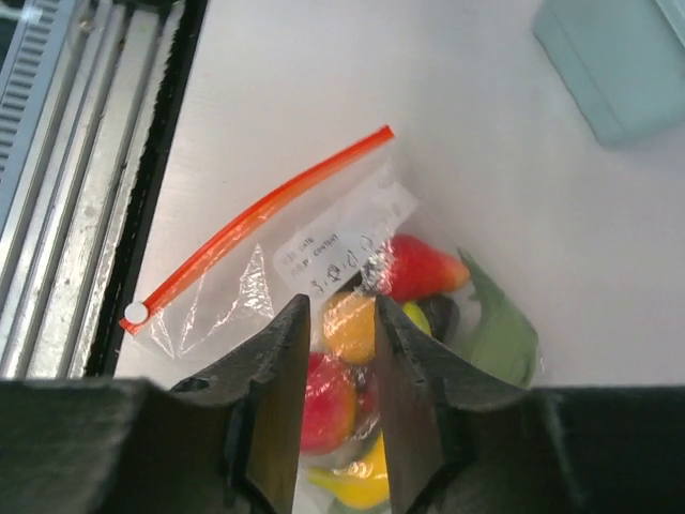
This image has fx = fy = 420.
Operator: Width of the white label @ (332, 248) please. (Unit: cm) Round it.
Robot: 5
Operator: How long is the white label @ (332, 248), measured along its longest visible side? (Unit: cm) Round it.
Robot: 11
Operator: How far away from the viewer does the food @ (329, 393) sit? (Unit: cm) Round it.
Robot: 30
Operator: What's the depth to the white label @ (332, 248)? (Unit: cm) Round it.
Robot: 32
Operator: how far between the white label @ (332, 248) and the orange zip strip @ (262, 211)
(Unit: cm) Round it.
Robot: 6
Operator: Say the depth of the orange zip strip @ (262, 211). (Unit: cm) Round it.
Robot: 31
